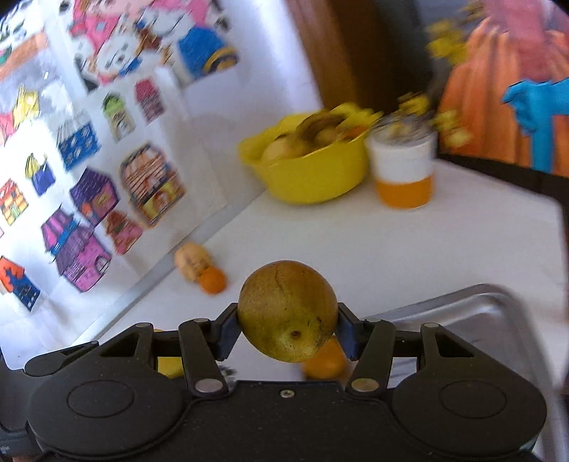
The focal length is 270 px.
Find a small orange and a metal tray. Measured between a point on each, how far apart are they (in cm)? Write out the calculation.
Small orange: pixel (212, 279), depth ≈ 30.8 cm
Metal tray: pixel (483, 315), depth ≈ 17.6 cm
Gap across the image ≈ 25.8 cm
Depth gap = 30.8 - 17.6 = 13.2 cm
Straight-line distance = √(gap across the image² + depth gap²) = √(25.8² + 13.2²) = 29.0 cm
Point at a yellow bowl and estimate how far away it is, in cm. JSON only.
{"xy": [323, 175], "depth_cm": 33.1}
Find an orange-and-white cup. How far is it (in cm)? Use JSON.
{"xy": [402, 162], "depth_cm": 27.3}
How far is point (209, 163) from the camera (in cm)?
38.5
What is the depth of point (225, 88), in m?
0.37
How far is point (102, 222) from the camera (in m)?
0.28
